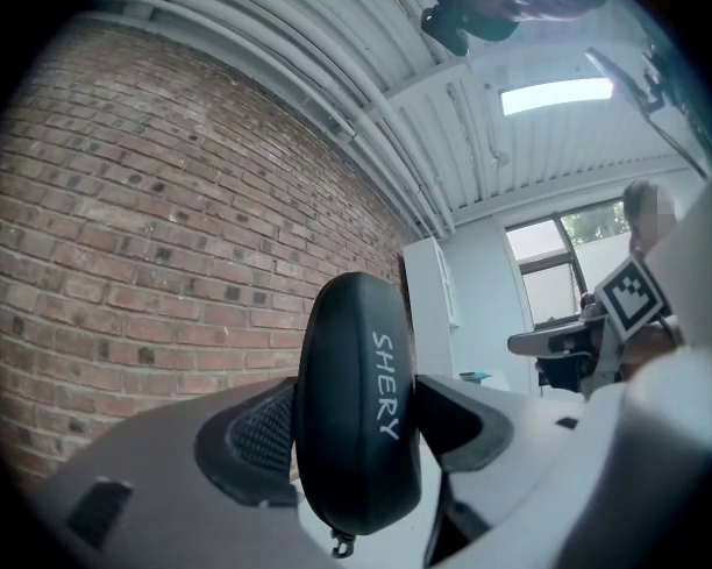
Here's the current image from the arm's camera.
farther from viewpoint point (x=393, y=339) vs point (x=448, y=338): Point (x=448, y=338)
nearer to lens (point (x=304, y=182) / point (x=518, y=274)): Point (x=304, y=182)
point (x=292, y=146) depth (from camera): 28.7 inches
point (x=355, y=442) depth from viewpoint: 2.7 inches
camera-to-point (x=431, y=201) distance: 71.0 inches
